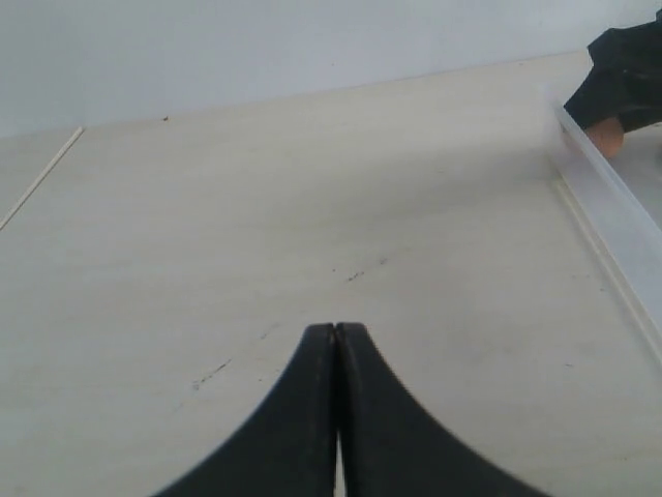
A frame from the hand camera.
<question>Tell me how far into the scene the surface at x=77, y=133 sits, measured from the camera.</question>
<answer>67.2 cm</answer>
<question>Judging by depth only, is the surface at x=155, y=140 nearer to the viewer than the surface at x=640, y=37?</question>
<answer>No</answer>
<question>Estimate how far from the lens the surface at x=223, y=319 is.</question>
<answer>35.9 cm</answer>
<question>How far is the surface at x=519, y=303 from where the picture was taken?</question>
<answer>32.9 cm</answer>
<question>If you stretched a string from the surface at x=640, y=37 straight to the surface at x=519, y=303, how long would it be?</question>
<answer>20.3 cm</answer>
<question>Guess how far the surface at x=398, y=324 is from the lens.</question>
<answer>32.9 cm</answer>
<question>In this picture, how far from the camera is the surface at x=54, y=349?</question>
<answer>36.2 cm</answer>
